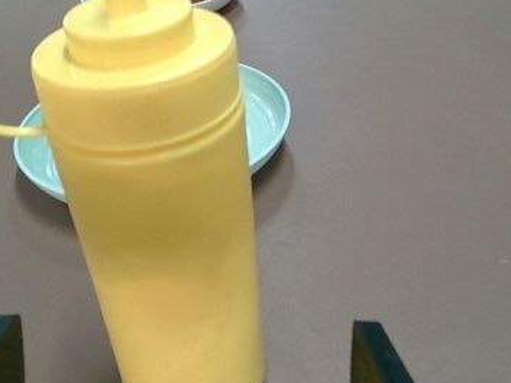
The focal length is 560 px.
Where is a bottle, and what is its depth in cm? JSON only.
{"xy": [136, 75], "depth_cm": 14.7}
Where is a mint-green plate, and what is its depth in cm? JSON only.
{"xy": [265, 99], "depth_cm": 43.7}
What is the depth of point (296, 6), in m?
0.66
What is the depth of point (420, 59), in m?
0.51
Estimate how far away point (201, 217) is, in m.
0.17
